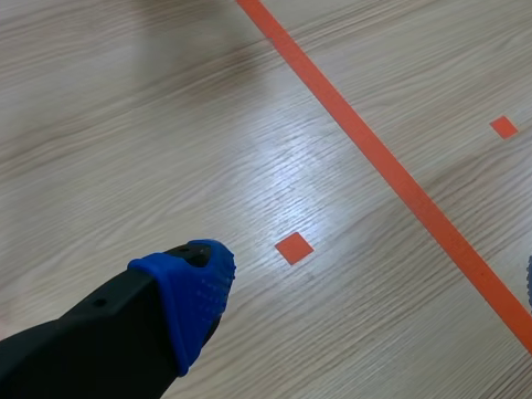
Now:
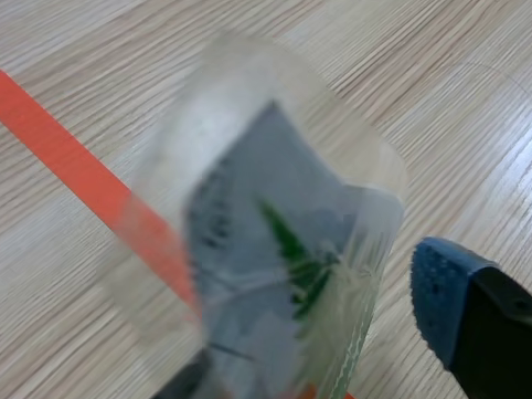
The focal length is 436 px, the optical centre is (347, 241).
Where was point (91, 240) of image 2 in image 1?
[246, 29]
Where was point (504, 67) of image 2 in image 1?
[495, 3]
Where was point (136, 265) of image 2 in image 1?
[266, 44]
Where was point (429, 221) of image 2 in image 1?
[424, 62]
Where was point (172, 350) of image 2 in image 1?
[277, 80]
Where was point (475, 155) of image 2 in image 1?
[461, 40]
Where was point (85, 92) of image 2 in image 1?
out of view
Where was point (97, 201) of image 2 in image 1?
[252, 14]
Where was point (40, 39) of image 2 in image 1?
out of view
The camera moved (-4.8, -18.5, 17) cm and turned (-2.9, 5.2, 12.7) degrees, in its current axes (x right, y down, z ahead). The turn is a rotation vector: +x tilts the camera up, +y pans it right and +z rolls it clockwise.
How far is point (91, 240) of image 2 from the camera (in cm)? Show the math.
In image 1: (246, 29)
Lens distortion: small
With the camera's turn undone = (246, 29) rotated by (2.9, -5.2, -12.7) degrees = (151, 28)
Disparity in y = 28 - 240 = -212 px
Pixels from centre = 28 - 241 = -213 px
Depth = (focal length * move down - pixels from centre * move ahead) / disparity = (436 * (-18.5) - (-213) * 17) / (-212) = (-8066 - (-3621)) / (-212) = -4445 / (-212) = 21.0 cm
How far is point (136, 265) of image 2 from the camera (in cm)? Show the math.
In image 1: (266, 44)
Lens distortion: small
With the camera's turn undone = (266, 44) rotated by (2.9, -5.2, -12.7) degrees = (176, 40)
Disparity in y = 40 - 265 = -225 px
Pixels from centre = 40 - 241 = -201 px
Depth = (focal length * move down - pixels from centre * move ahead) / disparity = (436 * (-18.5) - (-201) * 17) / (-225) = (-8066 - (-3417)) / (-225) = -4649 / (-225) = 20.7 cm
